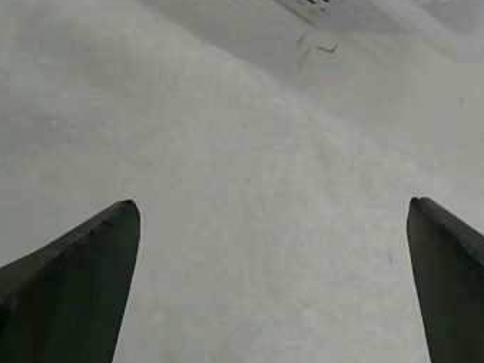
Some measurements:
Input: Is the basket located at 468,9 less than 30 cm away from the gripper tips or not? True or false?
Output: True.
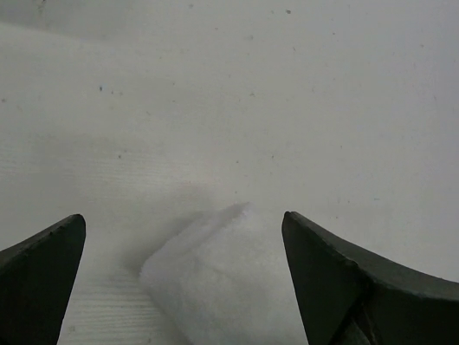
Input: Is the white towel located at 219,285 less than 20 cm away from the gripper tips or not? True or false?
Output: True.
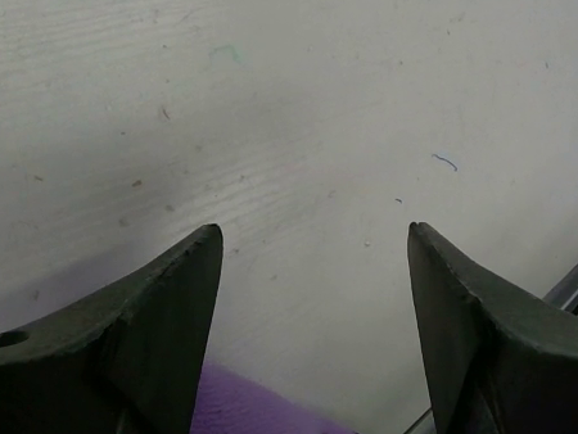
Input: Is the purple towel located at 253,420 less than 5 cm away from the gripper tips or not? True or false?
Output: False.
